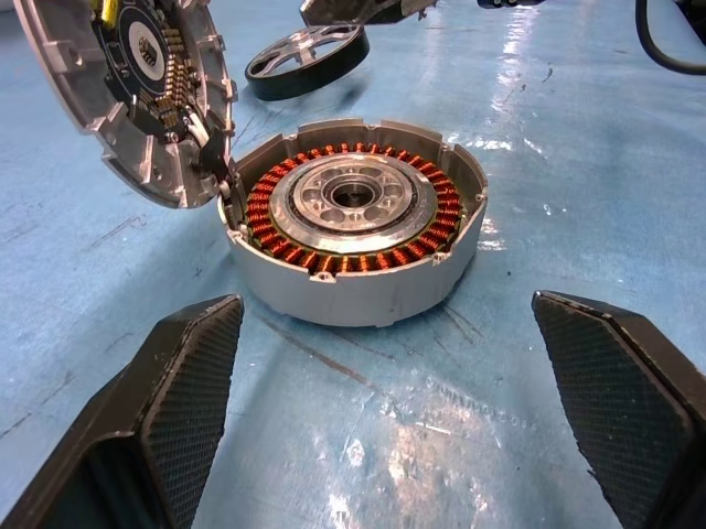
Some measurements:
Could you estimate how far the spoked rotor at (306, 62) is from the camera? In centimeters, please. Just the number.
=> 26.6
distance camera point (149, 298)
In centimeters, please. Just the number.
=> 16.0
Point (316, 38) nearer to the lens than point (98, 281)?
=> no
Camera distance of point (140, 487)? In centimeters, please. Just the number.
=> 6.2
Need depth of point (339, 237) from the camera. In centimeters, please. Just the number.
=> 14.1
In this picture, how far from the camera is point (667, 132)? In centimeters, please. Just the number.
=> 23.5
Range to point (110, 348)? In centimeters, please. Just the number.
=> 14.5
